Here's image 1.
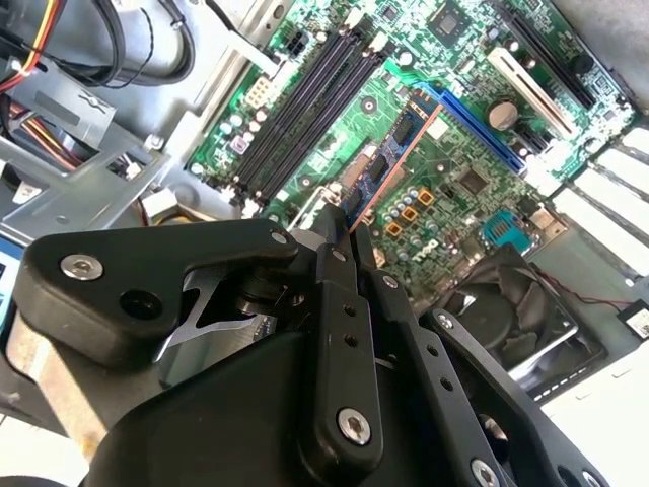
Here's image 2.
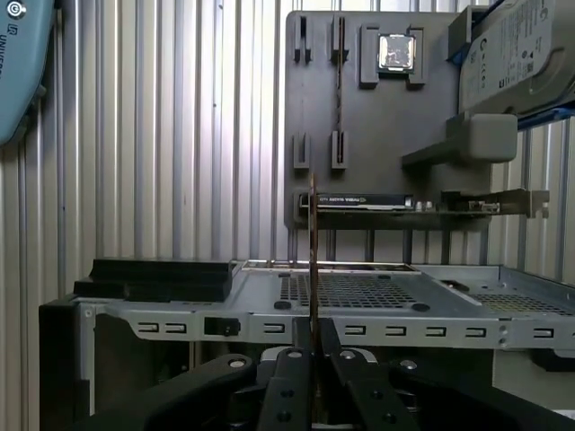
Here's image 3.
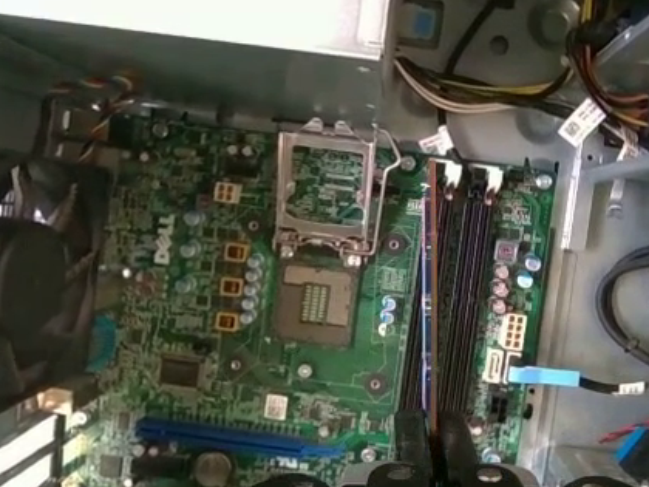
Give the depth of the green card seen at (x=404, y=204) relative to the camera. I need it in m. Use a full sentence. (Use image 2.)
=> The green card seen at (x=404, y=204) appears at a camera distance of 0.282 metres.
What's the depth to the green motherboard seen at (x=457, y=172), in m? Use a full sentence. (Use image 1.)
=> The camera is separated from the green motherboard seen at (x=457, y=172) by 0.319 metres.
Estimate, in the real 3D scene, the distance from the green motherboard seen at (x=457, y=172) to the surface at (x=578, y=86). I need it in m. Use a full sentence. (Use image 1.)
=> The vector from the green motherboard seen at (x=457, y=172) to the surface at (x=578, y=86) has a length of 0.099 metres.
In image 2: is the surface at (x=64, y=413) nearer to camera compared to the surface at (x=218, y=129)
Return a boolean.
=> true
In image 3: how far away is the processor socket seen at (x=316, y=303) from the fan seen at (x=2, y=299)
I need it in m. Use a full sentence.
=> The real-world distance between the fan seen at (x=2, y=299) and the processor socket seen at (x=316, y=303) is approximately 0.150 metres.
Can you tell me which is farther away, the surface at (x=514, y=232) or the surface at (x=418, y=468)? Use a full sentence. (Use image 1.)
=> Out of the surface at (x=514, y=232) and the surface at (x=418, y=468), the one further from the camera is the surface at (x=514, y=232).
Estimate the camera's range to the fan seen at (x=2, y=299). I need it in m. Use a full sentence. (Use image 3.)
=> Measured from the camera, the fan seen at (x=2, y=299) is 0.226 metres away.
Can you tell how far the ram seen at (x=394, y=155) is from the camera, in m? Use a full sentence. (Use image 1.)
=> From where the picture was taken, the ram seen at (x=394, y=155) is about 0.141 metres away.
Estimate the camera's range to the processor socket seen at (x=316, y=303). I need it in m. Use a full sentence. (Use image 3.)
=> The distance between the lens and the processor socket seen at (x=316, y=303) is 0.329 metres.
